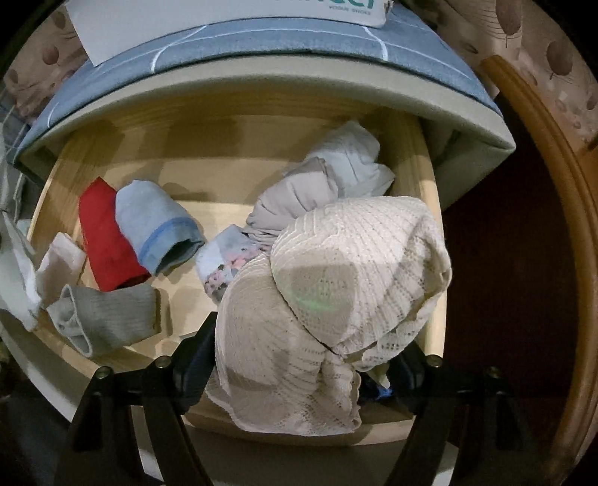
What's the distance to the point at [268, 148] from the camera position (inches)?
about 8.5 in
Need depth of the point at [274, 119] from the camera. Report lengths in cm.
about 22.5 cm
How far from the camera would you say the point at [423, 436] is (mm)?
about 41 mm
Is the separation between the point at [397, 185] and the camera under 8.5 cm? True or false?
false
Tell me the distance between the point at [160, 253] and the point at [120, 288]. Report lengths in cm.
about 5.1 cm
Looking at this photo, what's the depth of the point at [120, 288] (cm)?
about 14.3 cm
